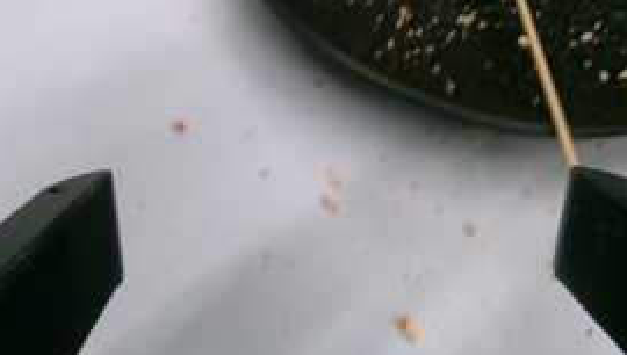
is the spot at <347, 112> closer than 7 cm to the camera No
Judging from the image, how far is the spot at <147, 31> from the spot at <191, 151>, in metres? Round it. 0.05 m
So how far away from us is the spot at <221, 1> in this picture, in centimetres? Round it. 19 cm
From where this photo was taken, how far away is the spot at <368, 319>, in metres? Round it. 0.14 m
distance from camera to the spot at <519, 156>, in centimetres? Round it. 17 cm
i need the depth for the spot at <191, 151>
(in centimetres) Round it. 16 cm
